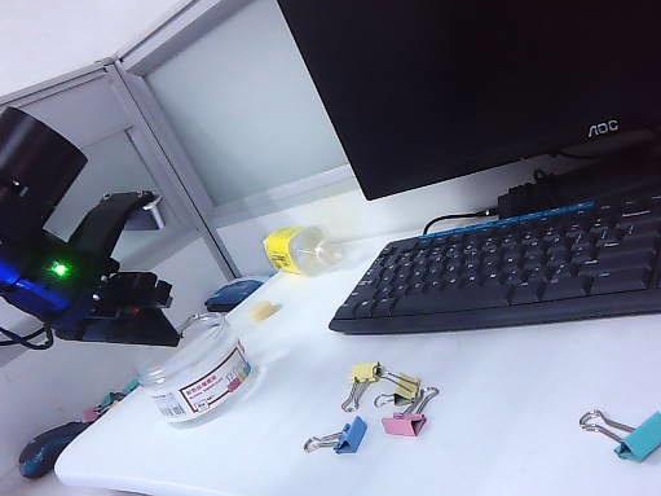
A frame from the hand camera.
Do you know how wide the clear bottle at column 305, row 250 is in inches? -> 2.3 in
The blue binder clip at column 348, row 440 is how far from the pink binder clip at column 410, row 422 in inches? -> 1.8 in
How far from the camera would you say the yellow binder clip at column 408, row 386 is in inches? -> 17.0 in
